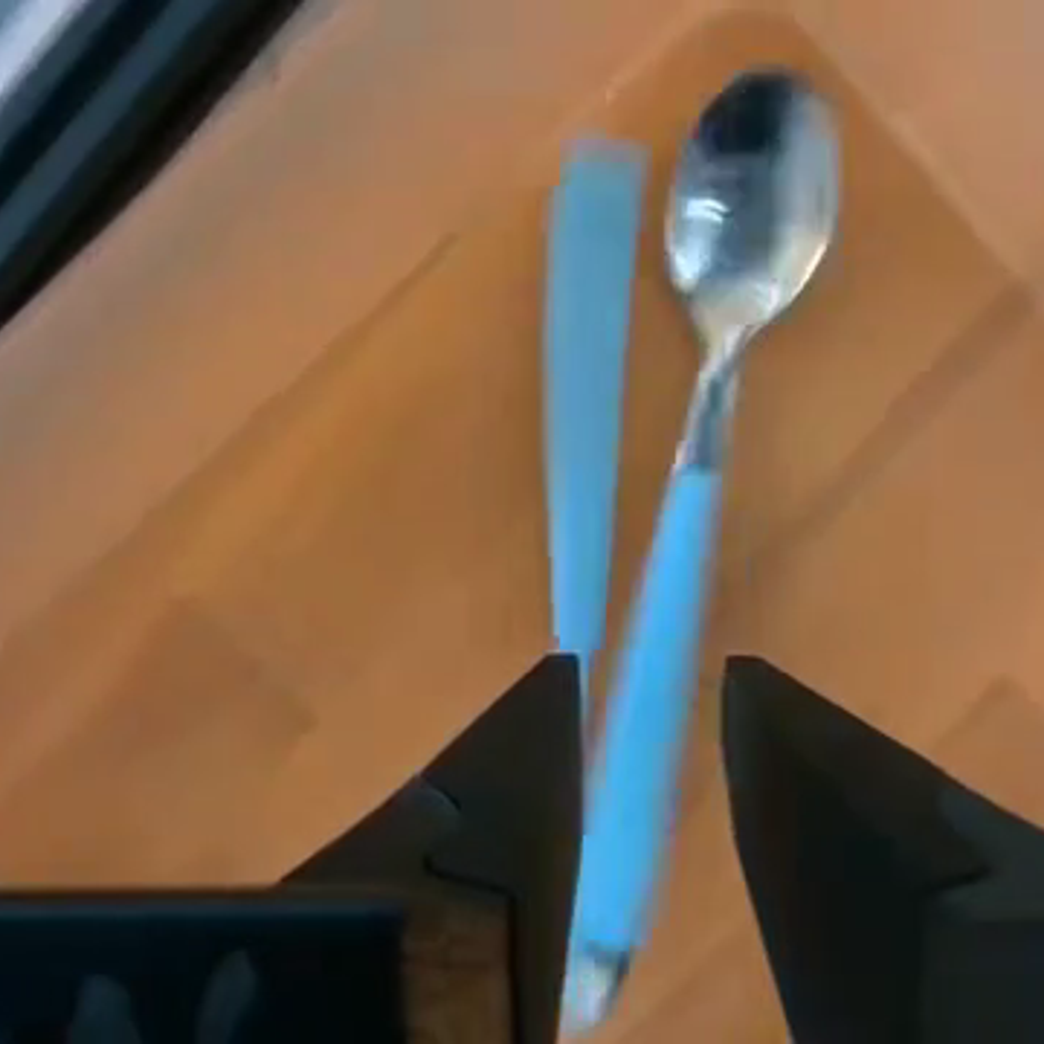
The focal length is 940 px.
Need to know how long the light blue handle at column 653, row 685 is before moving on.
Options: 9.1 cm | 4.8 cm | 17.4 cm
9.1 cm
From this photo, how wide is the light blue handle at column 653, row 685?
1.6 cm.
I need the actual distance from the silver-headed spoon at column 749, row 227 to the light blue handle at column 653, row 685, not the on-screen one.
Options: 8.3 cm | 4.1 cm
8.3 cm
